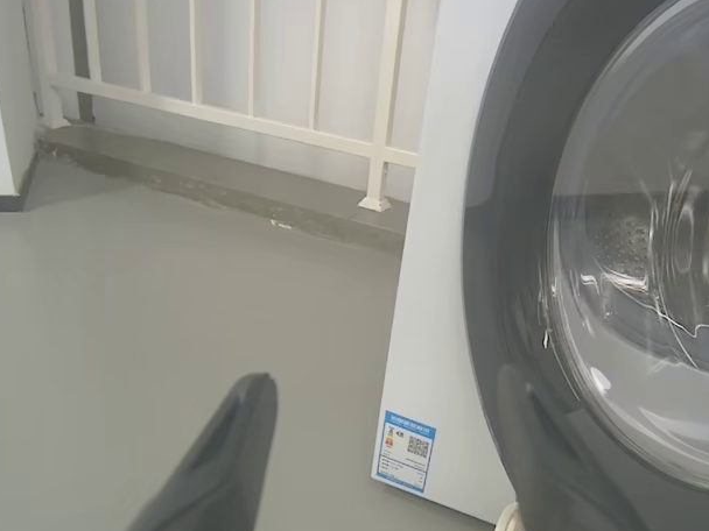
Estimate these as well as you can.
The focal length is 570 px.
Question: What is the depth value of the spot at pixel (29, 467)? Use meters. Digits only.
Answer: 0.75

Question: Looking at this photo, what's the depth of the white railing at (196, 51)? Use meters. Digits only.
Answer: 1.71

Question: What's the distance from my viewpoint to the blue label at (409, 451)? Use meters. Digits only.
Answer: 0.70

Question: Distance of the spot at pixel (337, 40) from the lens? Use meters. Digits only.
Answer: 1.57

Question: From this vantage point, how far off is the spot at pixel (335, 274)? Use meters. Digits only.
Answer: 1.41

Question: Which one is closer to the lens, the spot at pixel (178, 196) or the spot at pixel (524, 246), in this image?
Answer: spot at pixel (524, 246)

